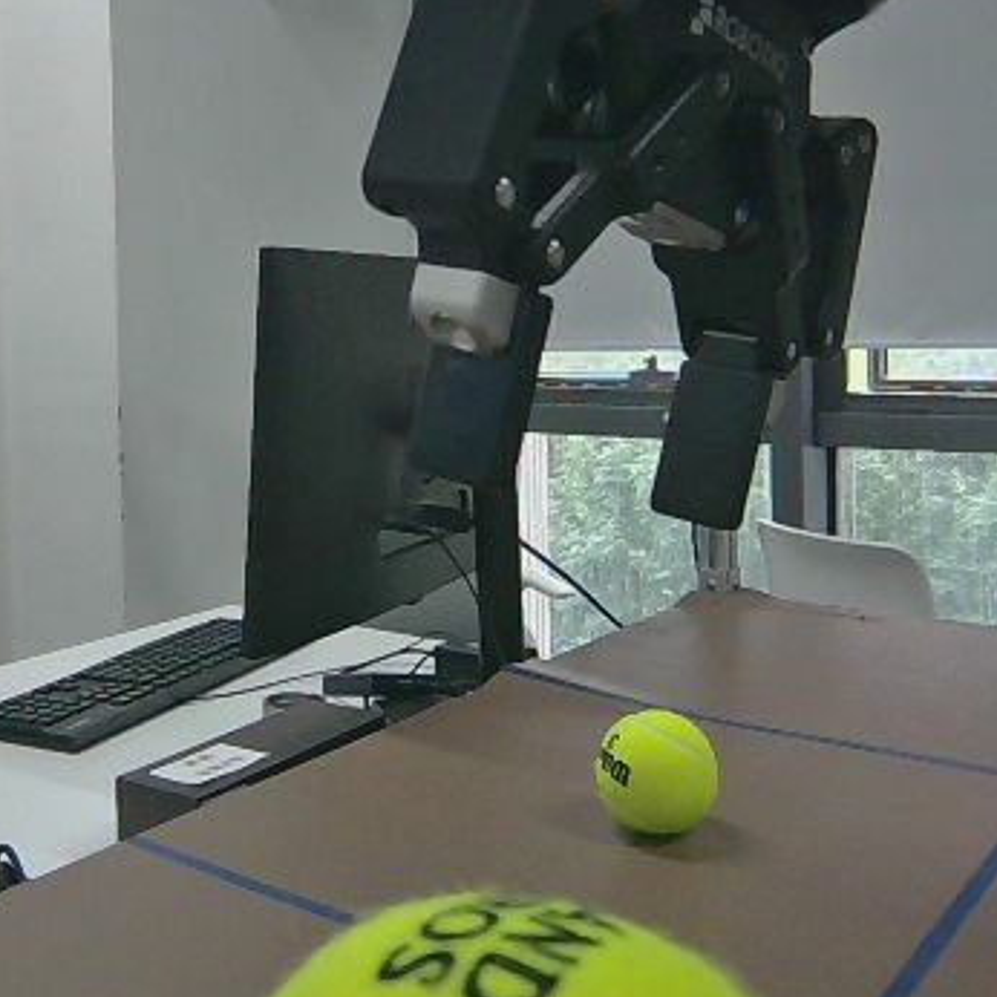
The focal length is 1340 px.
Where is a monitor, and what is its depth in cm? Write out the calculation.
Location: (352, 534)
Edge pixels: (357, 622), (373, 254)
Size in the image = sqrt((373 - 357)^2 + (622 - 254)^2) = 368 px
Actual size: about 31.7 cm
Distance = focal length * actual size / size in the image = 1340 * 31.7 / 368 = 115.4 cm
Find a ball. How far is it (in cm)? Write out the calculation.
Location: (655, 765)
Edge pixels: (655, 710), (655, 834)
Size in the image = 834 - 710 = 124 px
Actual size: about 6.8 cm
Distance = focal length * actual size / size in the image = 1340 * 6.8 / 124 = 73.5 cm
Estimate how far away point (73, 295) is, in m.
2.463
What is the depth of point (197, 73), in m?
2.578
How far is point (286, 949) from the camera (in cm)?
63.0
